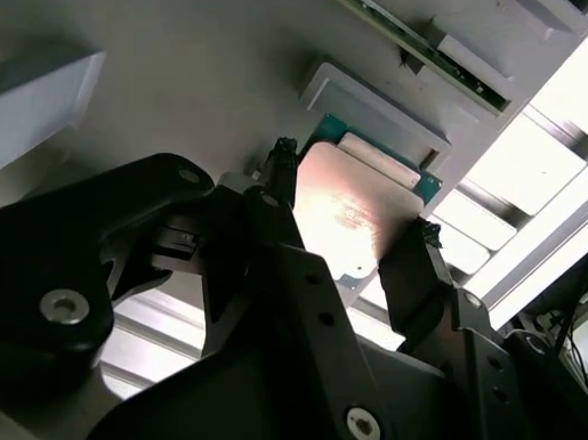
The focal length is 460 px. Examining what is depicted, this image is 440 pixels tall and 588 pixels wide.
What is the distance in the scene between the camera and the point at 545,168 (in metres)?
0.187

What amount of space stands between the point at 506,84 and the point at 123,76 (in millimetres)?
135

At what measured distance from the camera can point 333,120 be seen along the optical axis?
0.440 ft

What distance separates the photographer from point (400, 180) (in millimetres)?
141

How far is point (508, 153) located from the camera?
0.606ft

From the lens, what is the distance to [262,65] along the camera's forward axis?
0.167m

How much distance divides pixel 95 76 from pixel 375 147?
108 millimetres

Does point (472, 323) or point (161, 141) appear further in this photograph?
point (161, 141)

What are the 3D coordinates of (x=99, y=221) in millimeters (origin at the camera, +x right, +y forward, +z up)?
(-35, 83, 0)

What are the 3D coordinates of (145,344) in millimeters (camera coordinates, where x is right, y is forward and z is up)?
(-82, 252, -69)

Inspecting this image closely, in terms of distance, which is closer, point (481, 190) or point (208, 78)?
point (208, 78)

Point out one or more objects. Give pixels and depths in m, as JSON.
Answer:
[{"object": "cpu", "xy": [345, 205], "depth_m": 0.144}]

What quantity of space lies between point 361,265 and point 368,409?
0.304ft

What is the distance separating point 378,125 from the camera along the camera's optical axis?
16.5cm

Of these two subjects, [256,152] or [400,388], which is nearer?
[400,388]

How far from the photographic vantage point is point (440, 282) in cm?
12.3

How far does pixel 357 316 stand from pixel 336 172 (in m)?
0.118

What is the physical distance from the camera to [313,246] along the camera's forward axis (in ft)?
0.498
